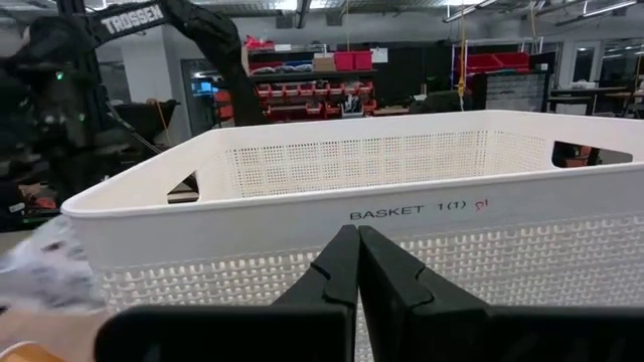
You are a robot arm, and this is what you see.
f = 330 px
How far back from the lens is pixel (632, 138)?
24.9 cm
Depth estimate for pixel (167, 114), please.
484.1 cm
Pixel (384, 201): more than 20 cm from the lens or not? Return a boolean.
false
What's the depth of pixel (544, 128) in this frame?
33.0 cm
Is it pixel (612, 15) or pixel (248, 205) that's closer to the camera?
pixel (248, 205)
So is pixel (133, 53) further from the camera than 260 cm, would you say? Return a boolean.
true
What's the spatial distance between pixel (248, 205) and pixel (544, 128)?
33.7 cm
